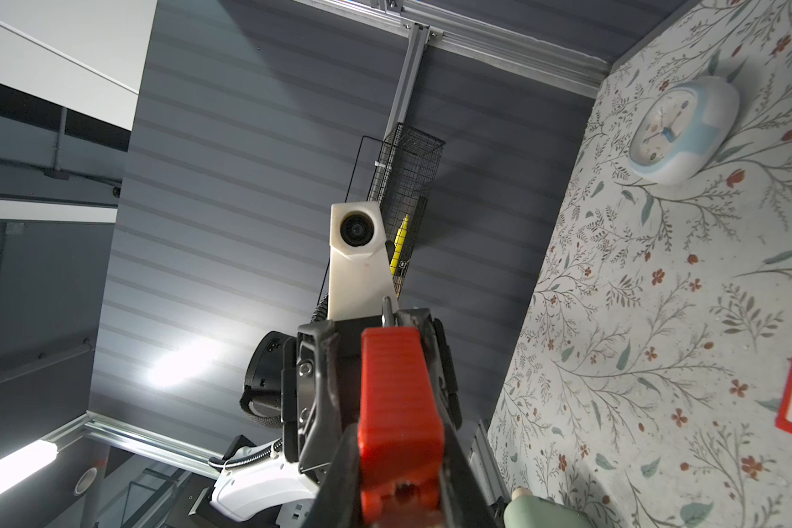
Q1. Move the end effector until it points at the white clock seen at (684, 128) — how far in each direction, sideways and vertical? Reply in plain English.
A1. Slide 28.5 centimeters right and 6.6 centimeters up.

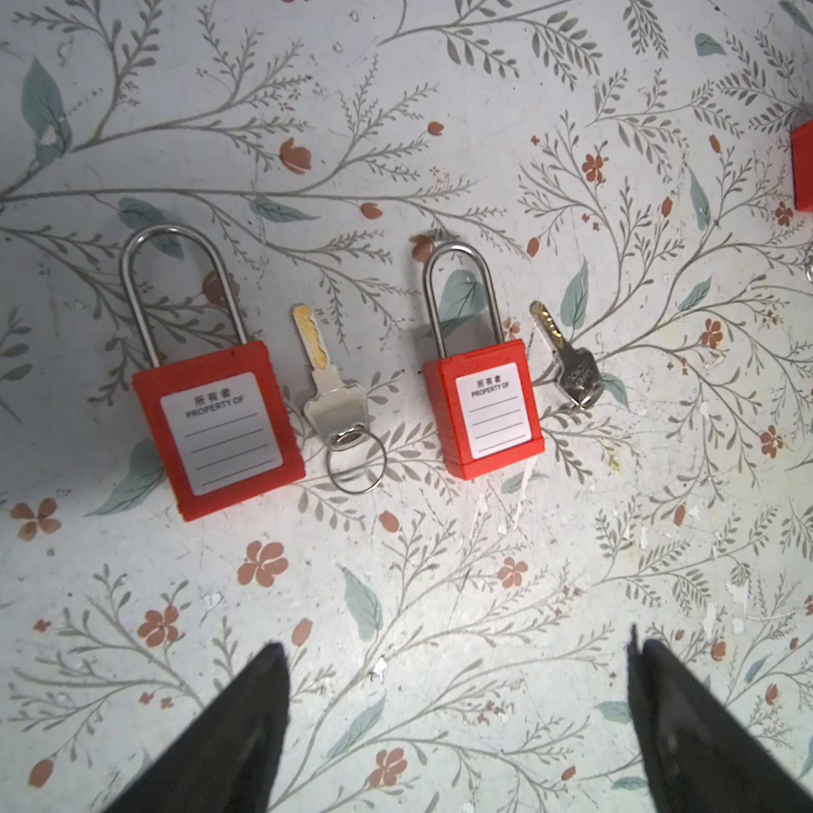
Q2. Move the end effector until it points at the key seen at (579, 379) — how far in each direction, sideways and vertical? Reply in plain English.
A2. Slide 5.9 centimeters right and 0.2 centimeters up.

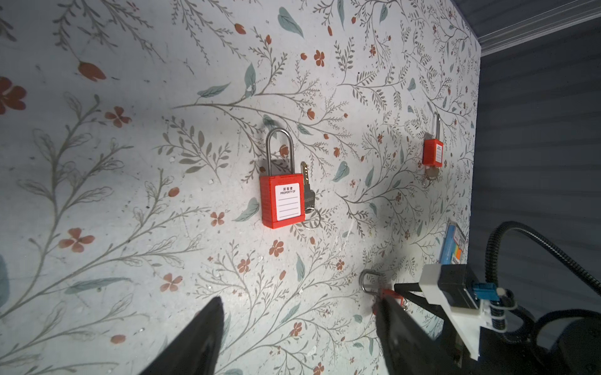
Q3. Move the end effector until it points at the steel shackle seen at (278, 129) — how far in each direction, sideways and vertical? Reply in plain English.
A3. Slide 1.8 centimeters left and 4.5 centimeters up.

